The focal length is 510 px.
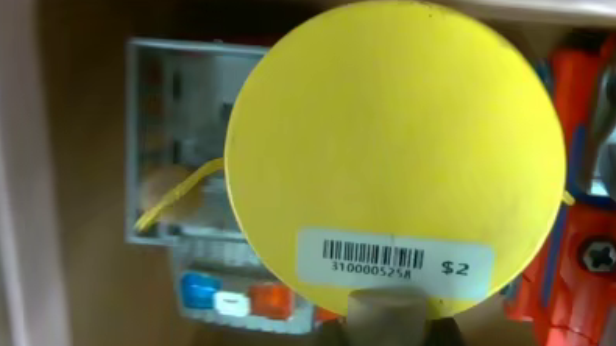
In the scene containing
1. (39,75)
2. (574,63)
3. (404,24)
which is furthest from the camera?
(574,63)

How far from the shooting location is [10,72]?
98mm

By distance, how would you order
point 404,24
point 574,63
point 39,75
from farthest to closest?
point 574,63 > point 39,75 > point 404,24

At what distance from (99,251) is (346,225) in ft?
0.245

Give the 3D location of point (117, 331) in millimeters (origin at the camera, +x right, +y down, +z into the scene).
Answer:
(-50, 42, 143)

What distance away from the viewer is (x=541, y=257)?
0.144 metres

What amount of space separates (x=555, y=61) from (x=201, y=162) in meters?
0.100

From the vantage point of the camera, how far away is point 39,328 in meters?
0.114

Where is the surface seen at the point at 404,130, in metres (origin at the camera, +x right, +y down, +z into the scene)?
(0.015, -0.007, 0.077)

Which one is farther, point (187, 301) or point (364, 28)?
point (187, 301)

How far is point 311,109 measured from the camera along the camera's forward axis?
0.080 metres

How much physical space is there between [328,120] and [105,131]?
69 mm

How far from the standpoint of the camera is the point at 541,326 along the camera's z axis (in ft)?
0.464

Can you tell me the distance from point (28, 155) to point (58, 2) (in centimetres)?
3.1

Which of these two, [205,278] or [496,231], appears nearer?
[496,231]

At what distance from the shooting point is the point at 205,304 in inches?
5.35

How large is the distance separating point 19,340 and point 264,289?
0.052 m

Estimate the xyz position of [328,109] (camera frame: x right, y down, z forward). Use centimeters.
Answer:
(0.3, -1.0, 7.9)

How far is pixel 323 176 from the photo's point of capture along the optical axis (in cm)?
8.1

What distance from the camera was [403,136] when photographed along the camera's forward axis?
7.7 centimetres

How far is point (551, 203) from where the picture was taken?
74 mm

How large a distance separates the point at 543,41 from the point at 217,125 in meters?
0.109

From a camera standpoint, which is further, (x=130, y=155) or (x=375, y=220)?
(x=130, y=155)
